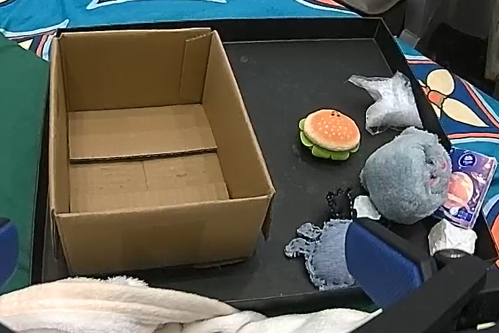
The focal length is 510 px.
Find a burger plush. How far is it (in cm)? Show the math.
Pixel: (331, 134)
Endpoints: (330, 109), (330, 159)
Apparent size = 159 - 109 = 50 px
True size ~ 4.8 cm
Distance from the camera = focal length * true size / apparent size = 510 * 4.8 / 50 = 49.0 cm
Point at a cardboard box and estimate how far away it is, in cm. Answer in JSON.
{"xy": [158, 176], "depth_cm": 43.8}
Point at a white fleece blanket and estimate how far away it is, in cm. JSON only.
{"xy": [80, 319], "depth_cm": 24.4}
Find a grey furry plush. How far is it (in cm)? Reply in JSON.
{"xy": [406, 176], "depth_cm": 38.4}
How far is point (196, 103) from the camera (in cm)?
50.2
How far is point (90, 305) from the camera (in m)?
0.248
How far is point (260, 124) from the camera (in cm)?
49.9
